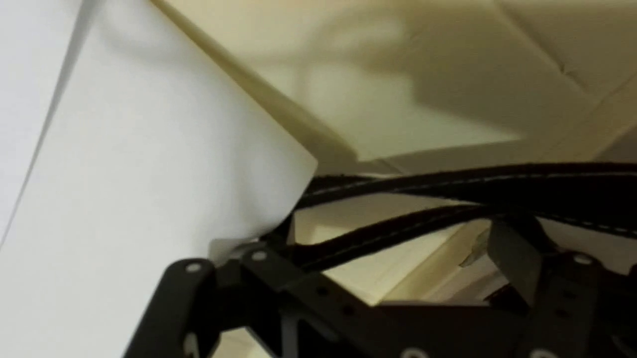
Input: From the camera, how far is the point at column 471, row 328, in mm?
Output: 87 millimeters.
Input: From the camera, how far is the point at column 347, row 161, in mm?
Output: 186 millimeters.
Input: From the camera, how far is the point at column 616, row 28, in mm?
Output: 158 millimeters.
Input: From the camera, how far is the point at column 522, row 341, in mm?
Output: 73 millimeters.
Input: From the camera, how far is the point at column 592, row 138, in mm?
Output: 170 millimeters.
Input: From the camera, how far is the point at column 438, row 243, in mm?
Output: 219 millimeters.
